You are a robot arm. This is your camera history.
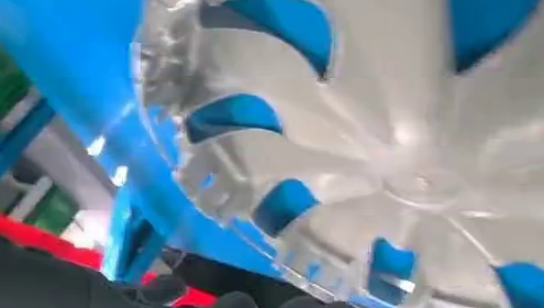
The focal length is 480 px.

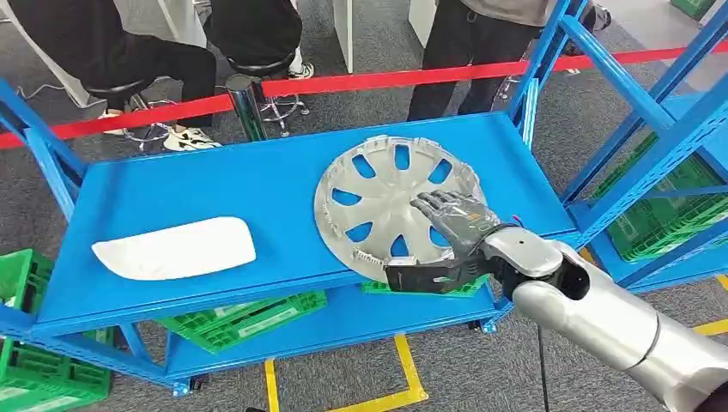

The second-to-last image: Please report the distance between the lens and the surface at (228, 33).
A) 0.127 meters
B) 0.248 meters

B) 0.248 meters

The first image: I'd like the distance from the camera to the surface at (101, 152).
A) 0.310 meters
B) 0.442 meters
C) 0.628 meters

B) 0.442 meters

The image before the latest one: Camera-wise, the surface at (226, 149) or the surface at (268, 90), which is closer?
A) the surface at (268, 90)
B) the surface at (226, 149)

A) the surface at (268, 90)

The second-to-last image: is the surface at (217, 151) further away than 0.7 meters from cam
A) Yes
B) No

B) No

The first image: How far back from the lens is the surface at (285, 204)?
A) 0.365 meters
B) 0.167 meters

A) 0.365 meters

